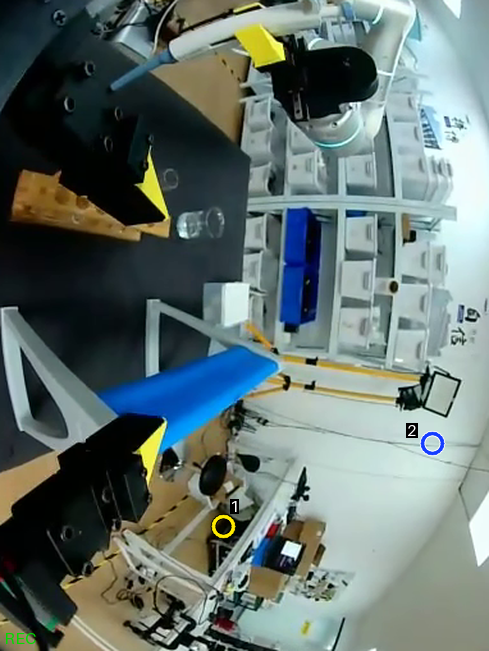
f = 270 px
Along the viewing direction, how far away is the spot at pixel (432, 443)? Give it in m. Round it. 2.0 m
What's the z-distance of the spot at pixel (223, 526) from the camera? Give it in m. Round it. 2.7 m
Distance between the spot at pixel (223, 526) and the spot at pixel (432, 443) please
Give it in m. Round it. 2.6 m
